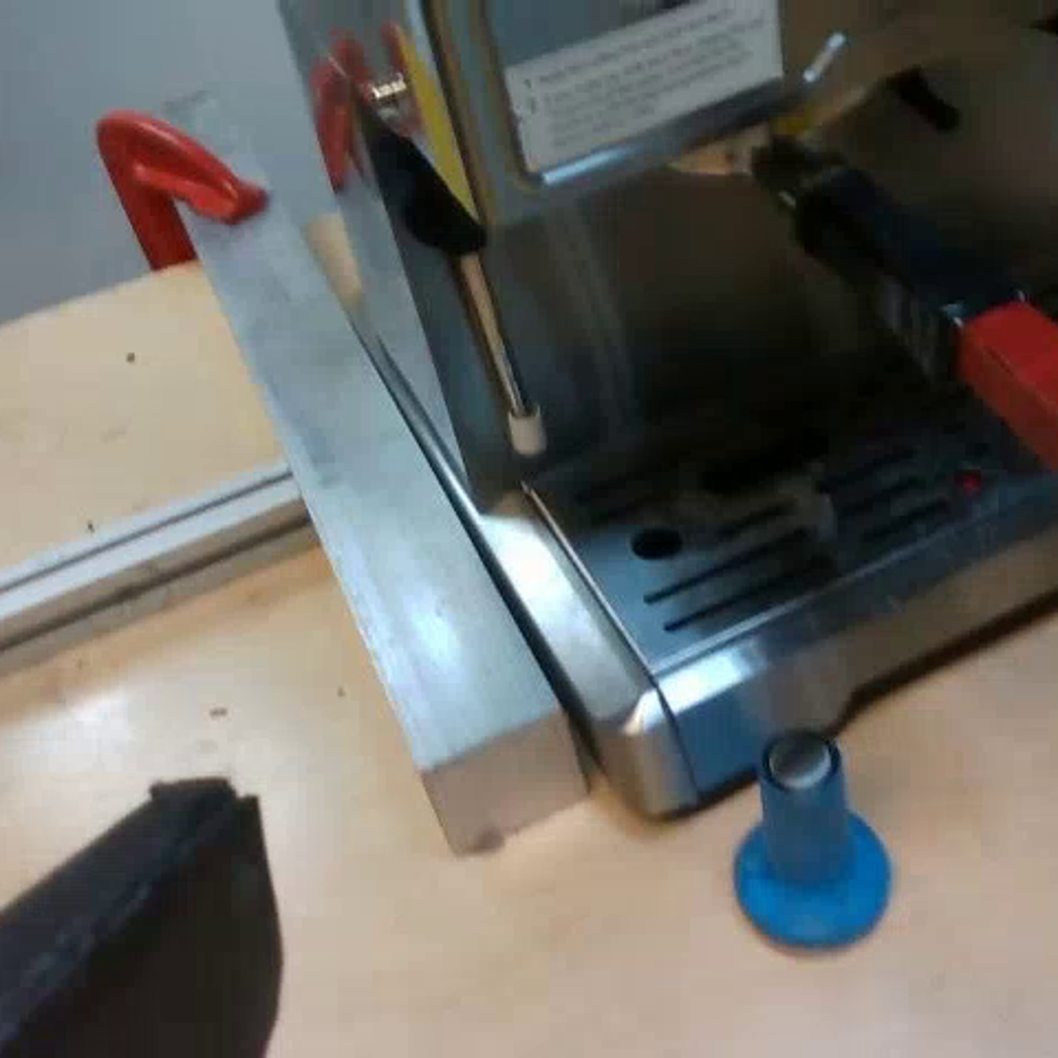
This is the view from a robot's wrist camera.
To centre the metal bar in view, should the wrist camera pan left or right? Answer: left
If a bug swapped left and right in a detector, which object would it wrongly call the right one, the handle or the metal bar? Answer: the metal bar
If the red clamp were turned to face the blue tamper, would it be facing to the right or left in the photo? Answer: right
Which wording, farther from or closer to, turns 'the red clamp is ___ the lens than the blue tamper' into an incorrect statement? Answer: closer to
